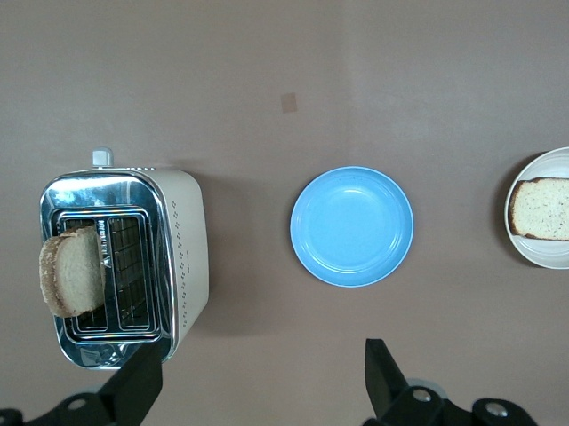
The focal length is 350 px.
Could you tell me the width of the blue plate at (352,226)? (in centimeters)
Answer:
About 20.0 centimeters.
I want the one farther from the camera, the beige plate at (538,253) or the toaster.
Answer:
The beige plate.
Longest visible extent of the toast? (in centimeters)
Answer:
About 9.8 centimeters.
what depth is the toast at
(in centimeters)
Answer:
About 38.7 centimeters.
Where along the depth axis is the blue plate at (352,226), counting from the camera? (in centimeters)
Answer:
About 57.3 centimeters.
